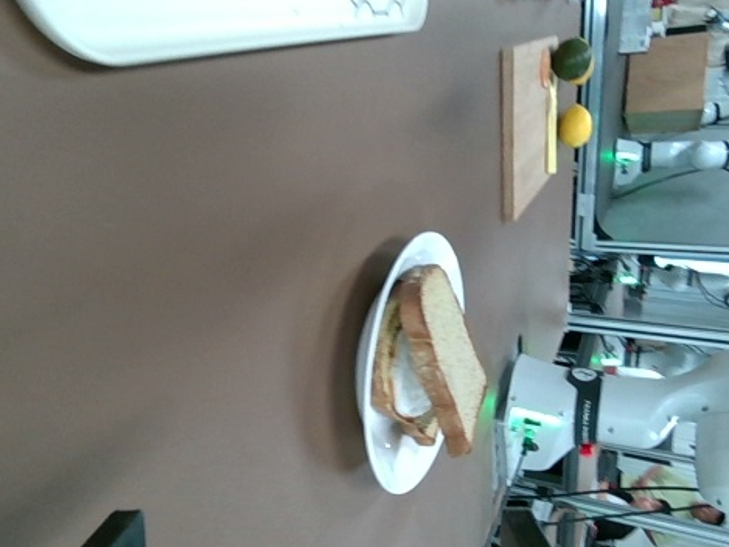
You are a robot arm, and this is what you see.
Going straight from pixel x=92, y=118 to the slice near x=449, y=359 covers 0.332 m.
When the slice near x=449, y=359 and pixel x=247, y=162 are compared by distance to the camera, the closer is pixel x=247, y=162.
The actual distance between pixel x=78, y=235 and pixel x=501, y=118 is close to 0.679 m.
